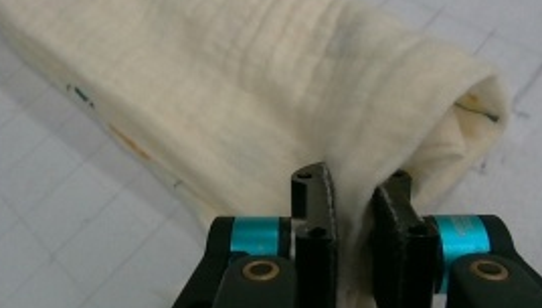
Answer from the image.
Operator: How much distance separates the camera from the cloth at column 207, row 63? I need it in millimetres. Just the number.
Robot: 129
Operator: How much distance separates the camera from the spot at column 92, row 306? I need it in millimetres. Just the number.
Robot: 121
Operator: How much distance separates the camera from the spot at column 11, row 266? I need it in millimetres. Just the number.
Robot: 133
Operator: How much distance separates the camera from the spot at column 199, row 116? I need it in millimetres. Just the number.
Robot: 119
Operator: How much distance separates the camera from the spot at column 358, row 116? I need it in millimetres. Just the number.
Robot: 92
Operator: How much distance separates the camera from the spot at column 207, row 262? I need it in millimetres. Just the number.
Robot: 79
